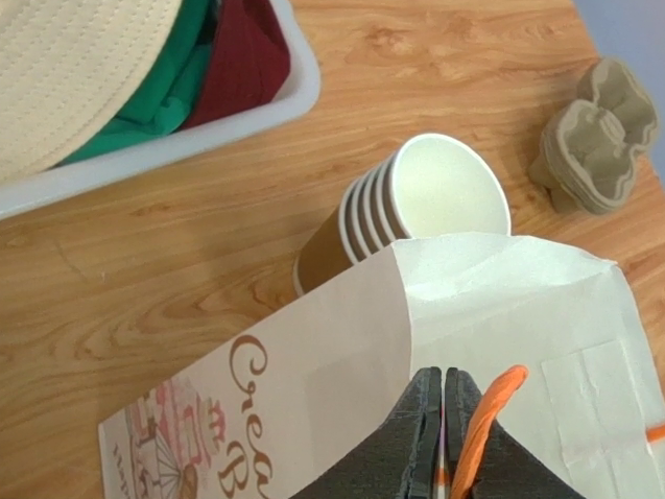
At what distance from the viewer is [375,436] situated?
0.099 metres

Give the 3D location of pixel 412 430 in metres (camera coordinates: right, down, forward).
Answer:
(0.012, 0.027, 0.100)

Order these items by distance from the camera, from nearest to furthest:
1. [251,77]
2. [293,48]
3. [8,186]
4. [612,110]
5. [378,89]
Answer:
[8,186]
[251,77]
[293,48]
[378,89]
[612,110]

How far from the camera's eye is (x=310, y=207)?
0.523 meters

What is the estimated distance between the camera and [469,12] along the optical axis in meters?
0.724

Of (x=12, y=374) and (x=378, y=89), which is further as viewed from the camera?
(x=378, y=89)

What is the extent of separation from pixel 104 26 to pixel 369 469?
28.0 cm

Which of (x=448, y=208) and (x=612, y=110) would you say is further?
(x=612, y=110)

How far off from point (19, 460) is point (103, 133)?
174 mm

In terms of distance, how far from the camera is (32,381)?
387 millimetres

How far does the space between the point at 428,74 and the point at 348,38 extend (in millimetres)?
88

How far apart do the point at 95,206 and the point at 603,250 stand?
0.508m

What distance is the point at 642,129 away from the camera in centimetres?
71.8

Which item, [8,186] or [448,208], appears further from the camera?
[448,208]

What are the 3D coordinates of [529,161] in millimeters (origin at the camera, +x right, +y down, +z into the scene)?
(205, -92, 687)

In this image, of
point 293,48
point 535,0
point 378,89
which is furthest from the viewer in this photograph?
point 535,0

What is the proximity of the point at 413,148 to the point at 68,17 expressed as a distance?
181mm

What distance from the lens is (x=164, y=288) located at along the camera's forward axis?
443mm

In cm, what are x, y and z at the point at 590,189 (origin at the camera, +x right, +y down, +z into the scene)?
(24.4, -5.8, 61.8)

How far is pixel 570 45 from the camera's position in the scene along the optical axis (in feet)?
2.674

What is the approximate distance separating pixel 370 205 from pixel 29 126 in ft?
0.553

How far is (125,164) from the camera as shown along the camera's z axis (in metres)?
0.344

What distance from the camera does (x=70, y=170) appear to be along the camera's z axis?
0.330m
